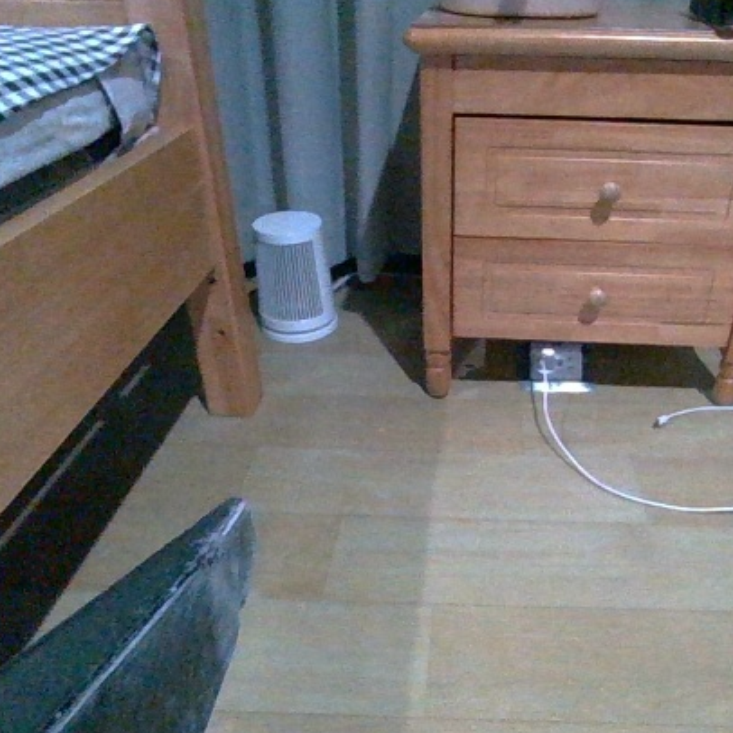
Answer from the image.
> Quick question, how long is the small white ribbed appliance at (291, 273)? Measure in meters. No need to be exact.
Around 0.21 m long.
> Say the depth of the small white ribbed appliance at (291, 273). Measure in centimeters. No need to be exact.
Somewhere near 112 cm.
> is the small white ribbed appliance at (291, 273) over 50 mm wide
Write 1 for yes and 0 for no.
1
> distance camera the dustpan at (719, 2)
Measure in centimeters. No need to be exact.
Maybe 84 cm.
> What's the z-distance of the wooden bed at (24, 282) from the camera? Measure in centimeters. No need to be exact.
Looks like 51 cm.
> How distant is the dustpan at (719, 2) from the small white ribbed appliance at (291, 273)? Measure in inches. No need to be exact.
~27 in
